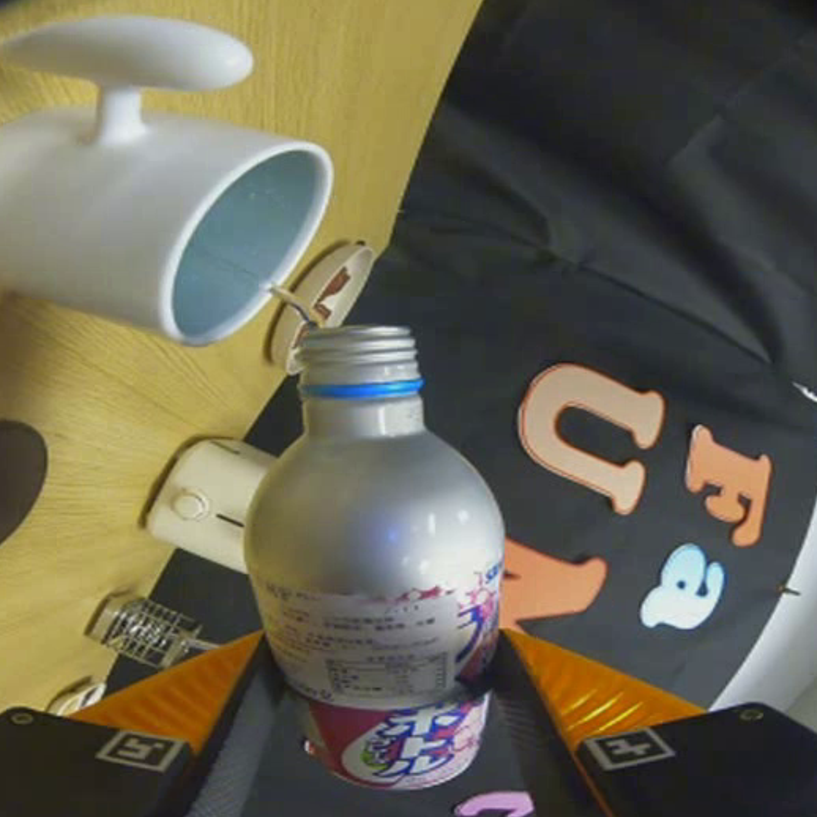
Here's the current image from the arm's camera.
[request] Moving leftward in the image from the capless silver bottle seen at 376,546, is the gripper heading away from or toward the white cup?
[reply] toward
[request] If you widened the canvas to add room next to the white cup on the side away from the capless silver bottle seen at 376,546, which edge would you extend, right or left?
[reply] left
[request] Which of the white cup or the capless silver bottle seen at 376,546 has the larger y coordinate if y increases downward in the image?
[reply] the capless silver bottle
